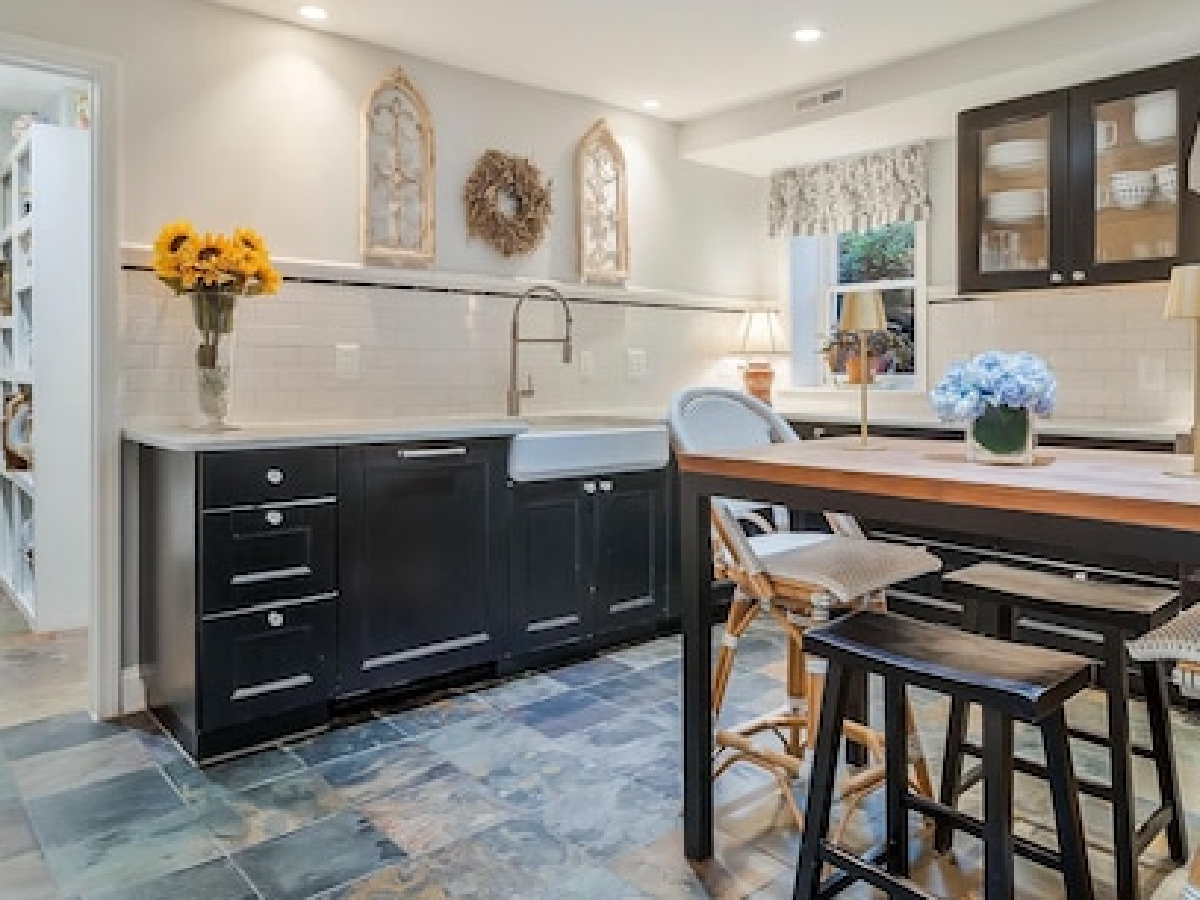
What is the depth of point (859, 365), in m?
2.117
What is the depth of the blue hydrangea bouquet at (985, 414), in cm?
183.0
